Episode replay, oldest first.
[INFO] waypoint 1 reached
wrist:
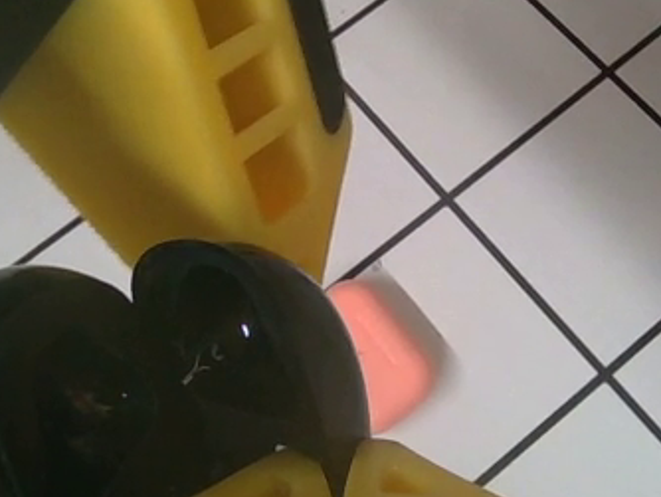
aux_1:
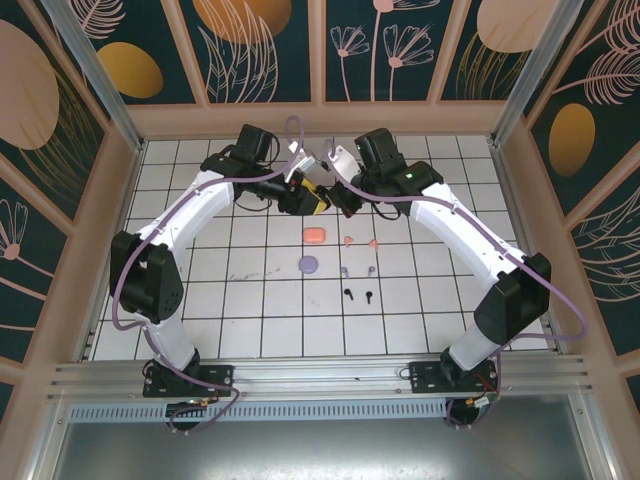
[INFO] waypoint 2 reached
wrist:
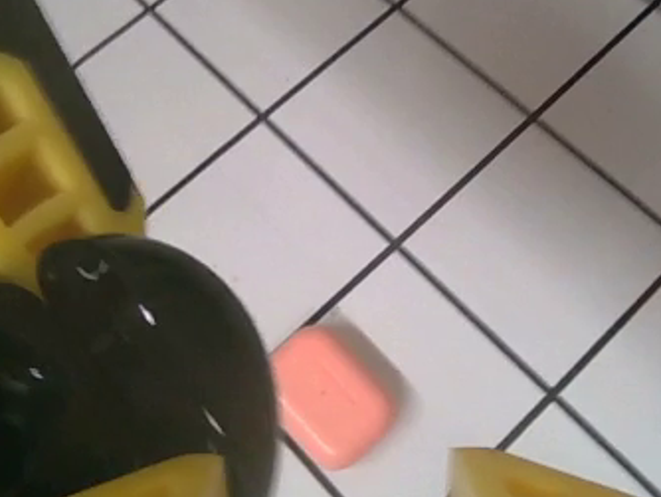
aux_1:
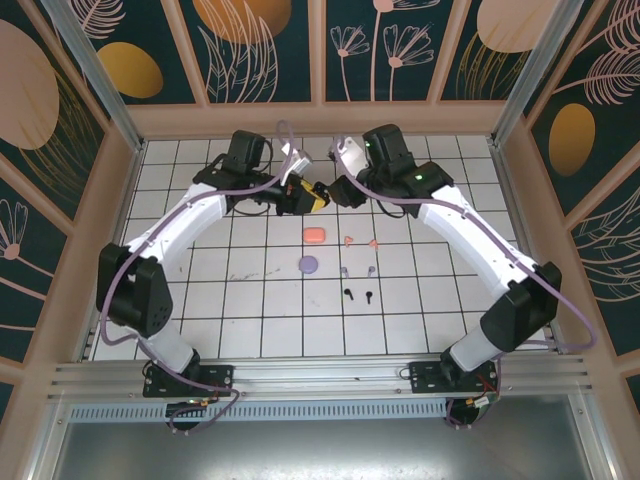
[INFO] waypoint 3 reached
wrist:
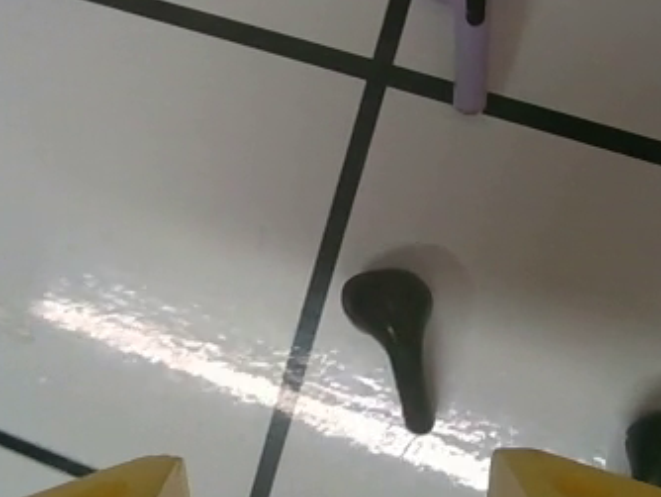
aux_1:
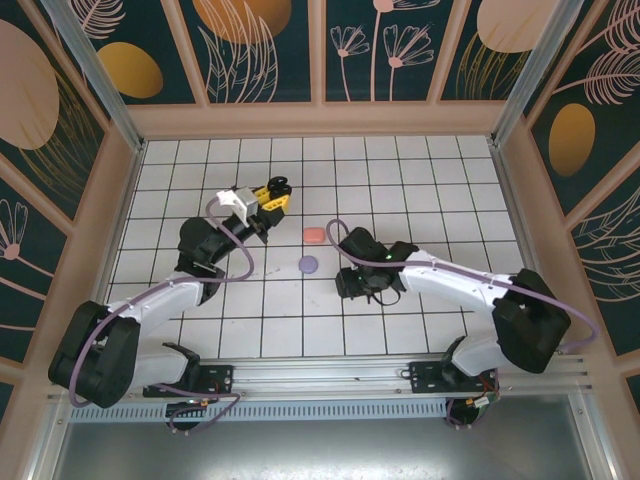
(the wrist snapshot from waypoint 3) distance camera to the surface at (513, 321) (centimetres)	15
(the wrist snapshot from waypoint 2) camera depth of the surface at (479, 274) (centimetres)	38
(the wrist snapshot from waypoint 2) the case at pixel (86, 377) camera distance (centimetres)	10
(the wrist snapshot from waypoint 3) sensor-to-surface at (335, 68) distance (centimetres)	14
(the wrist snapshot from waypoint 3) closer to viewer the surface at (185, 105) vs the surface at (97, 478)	surface at (97, 478)
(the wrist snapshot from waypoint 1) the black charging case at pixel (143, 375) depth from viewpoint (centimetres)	9
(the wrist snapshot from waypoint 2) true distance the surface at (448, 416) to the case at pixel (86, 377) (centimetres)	27
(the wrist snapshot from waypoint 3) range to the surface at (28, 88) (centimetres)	16
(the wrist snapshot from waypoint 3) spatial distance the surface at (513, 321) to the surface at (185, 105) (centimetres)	7
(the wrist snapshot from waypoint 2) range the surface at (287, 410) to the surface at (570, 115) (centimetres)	21
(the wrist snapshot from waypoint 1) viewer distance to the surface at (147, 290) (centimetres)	9
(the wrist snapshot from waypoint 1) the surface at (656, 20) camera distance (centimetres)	37
